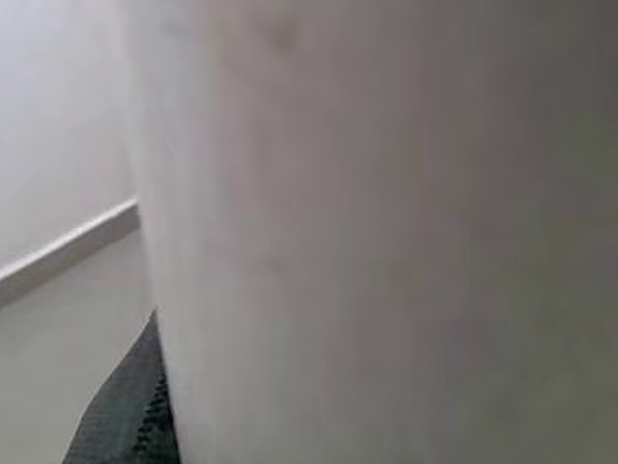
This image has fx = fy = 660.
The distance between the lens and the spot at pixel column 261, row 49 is 45 mm.
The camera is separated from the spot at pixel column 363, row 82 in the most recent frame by 44 mm.
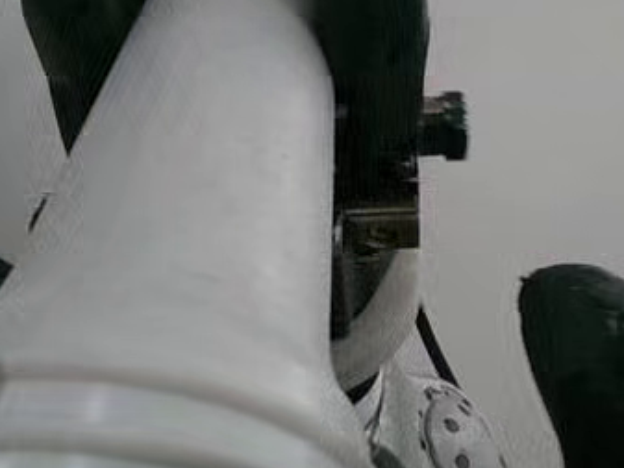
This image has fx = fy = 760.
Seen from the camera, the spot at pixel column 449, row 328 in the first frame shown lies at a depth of 51 mm.
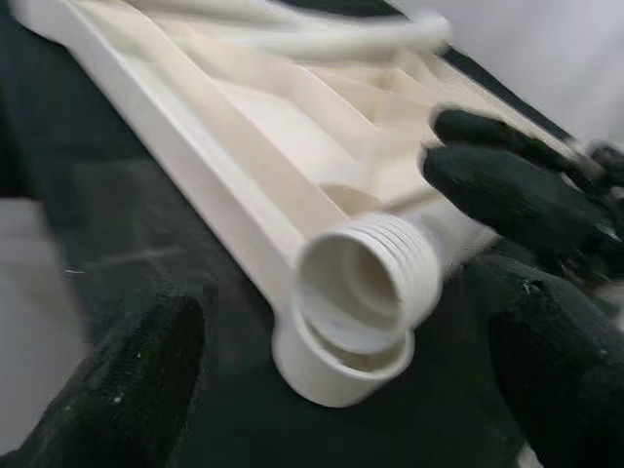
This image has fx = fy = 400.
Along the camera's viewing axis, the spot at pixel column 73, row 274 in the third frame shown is 188 mm out.
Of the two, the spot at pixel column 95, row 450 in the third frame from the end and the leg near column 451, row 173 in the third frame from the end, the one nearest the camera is the leg near column 451, row 173 in the third frame from the end.
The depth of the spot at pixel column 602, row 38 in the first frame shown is 41 mm.
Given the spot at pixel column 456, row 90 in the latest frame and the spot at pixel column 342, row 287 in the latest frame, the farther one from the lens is the spot at pixel column 456, row 90 in the latest frame.
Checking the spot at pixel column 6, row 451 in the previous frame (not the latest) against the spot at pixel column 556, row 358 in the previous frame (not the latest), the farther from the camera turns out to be the spot at pixel column 556, row 358 in the previous frame (not the latest).
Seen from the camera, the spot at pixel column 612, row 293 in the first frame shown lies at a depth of 50 mm.
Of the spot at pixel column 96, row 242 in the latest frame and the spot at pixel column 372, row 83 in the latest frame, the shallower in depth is the spot at pixel column 96, row 242 in the latest frame.
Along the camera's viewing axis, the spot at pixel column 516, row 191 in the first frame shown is 45 mm out.
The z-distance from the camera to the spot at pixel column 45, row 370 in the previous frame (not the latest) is 66 mm.
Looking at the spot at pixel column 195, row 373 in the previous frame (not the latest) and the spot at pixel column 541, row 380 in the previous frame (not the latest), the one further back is the spot at pixel column 541, row 380 in the previous frame (not the latest).
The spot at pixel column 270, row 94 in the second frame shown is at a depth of 76 mm.
